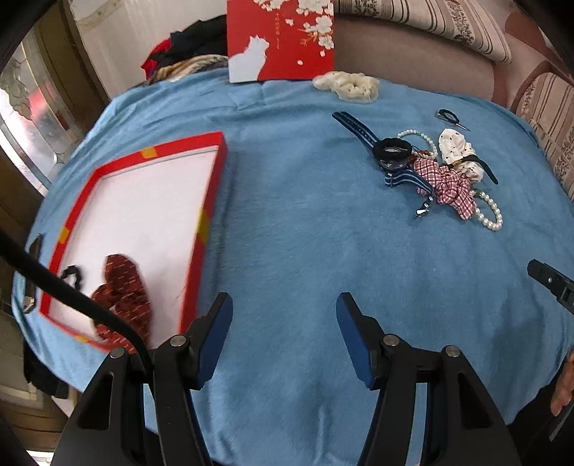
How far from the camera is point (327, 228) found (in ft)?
0.68

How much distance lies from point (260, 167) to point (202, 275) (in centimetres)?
14.5

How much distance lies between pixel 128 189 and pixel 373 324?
0.34 m

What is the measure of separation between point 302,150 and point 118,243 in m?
0.26

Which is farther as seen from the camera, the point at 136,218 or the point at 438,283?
the point at 136,218

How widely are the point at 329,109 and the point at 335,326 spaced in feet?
1.04

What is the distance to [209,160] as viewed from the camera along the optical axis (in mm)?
262

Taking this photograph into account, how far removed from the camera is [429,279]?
0.17 metres

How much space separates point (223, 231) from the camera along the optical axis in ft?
0.70

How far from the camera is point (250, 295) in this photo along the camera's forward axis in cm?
18.0

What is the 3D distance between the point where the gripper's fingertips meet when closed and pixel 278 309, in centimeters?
4.7

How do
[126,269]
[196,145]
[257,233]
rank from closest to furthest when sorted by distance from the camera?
[126,269] < [257,233] < [196,145]

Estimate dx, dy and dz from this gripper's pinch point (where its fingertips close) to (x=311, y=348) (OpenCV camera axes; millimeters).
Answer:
(20, 49, 23)

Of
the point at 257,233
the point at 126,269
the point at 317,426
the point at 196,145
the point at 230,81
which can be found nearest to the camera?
the point at 317,426

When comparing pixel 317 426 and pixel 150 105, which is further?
pixel 150 105

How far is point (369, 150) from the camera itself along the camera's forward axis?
0.849ft

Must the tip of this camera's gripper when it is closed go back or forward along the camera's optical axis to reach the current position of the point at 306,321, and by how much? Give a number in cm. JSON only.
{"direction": "forward", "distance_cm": 3.5}

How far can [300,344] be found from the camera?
0.16 meters

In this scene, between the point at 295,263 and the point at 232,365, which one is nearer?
the point at 232,365

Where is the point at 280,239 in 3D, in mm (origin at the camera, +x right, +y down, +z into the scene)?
(-5, 0, 205)

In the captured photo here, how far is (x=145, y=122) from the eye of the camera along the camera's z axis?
0.38 m

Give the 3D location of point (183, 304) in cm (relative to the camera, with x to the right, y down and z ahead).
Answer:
(-7.6, 4.8, 14.7)

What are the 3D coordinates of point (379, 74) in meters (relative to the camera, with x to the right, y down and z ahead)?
(0.246, -0.436, 0.420)

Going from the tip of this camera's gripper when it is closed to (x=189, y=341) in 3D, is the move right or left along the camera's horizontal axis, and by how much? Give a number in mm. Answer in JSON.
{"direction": "left", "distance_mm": 37}

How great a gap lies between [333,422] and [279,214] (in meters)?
0.20

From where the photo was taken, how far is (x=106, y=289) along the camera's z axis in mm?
142

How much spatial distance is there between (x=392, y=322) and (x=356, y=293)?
1.59 inches
